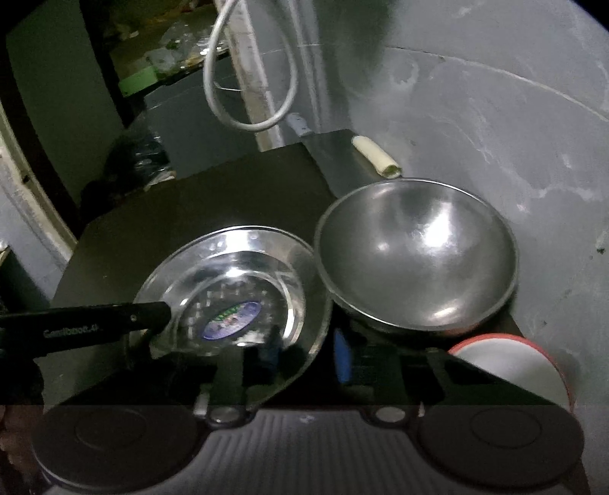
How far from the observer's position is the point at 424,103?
0.191 meters

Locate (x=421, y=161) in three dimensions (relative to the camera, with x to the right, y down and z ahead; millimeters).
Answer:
(104, -93, 235)

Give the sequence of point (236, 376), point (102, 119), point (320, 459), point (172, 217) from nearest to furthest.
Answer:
point (320, 459) < point (236, 376) < point (172, 217) < point (102, 119)

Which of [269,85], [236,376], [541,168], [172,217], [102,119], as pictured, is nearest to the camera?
[236,376]

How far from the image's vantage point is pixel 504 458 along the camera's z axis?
0.110ft

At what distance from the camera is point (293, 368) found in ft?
0.462

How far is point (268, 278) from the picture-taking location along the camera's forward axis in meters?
0.199

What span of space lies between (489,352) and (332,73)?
0.433 metres

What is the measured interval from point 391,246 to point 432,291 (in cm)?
4.2

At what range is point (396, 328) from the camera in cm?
12.1

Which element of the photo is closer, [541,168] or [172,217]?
[541,168]

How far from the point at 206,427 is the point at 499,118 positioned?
19.0cm

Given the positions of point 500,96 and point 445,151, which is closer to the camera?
point 500,96

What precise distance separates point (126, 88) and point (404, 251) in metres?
1.880

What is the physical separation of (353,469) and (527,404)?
47 millimetres

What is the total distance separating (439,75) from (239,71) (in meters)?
0.529

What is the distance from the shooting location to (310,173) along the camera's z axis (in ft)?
1.066

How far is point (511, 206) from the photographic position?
0.456ft

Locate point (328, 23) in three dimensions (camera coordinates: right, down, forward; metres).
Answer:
(0.028, -0.339, 0.293)

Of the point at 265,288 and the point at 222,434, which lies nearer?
the point at 222,434

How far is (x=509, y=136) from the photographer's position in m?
0.119

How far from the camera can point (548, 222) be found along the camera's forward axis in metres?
0.111

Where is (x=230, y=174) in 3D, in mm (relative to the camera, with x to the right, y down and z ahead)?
(-107, -121, 368)
